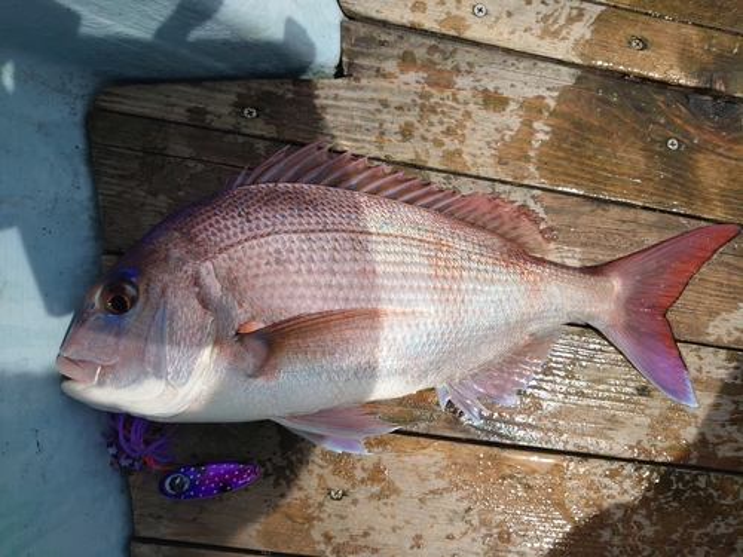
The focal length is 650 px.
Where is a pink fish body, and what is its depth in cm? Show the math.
Pixel: (355, 305)
Opposite edges: (70, 329), (736, 233)
Apparent size = √((736 − 70)² + (329 − 233)²) = 673 px
Actual size ≈ 42.4 cm
Distance from the camera = focal length × actual size ÷ apparent size = 650 × 42.4 ÷ 673 = 41.0 cm
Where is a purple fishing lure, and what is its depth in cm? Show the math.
Pixel: (208, 479)
Opposite edges: (159, 487), (259, 470)
Apparent size = √((259 − 159)² + (487 − 470)²) = 101 px
Actual size ≈ 7.4 cm
Distance from the camera = focal length × actual size ÷ apparent size = 650 × 7.4 ÷ 101 = 47.6 cm
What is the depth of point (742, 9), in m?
0.548
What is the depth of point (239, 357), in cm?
38.6
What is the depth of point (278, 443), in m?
0.502
